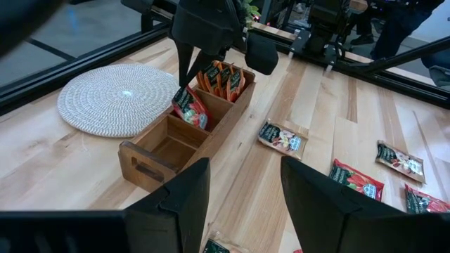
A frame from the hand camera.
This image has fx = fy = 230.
the red tea sachet at (x=344, y=174) offset left or right of the jaws (centimetres; positive means left): -17
TCP to the wooden three-compartment tray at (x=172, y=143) along tool axis (centimetres): 20
the red tea sachet at (x=344, y=174) observed depth (centimetres): 34
L/R of the wooden three-compartment tray w.r.t. gripper: left
